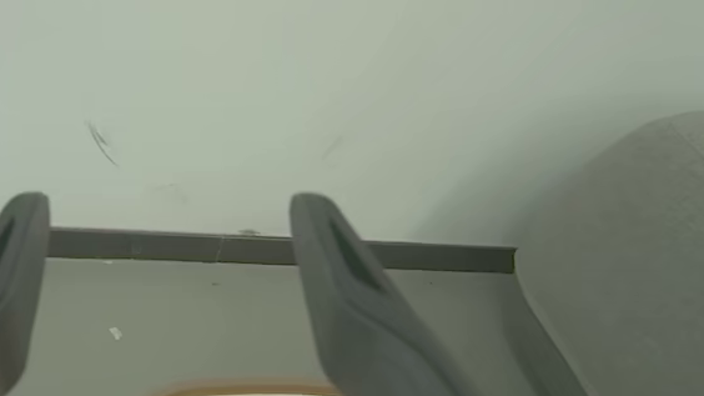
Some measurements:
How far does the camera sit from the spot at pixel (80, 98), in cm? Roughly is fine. Roughly 57 centimeters.
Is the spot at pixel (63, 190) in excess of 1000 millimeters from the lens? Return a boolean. false
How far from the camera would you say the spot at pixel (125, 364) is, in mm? About 618 millimeters.
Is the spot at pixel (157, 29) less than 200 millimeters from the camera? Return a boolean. false
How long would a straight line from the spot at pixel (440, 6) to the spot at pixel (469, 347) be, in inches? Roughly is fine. roughly 16 inches
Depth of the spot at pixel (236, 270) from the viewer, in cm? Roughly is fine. Roughly 77 centimeters.
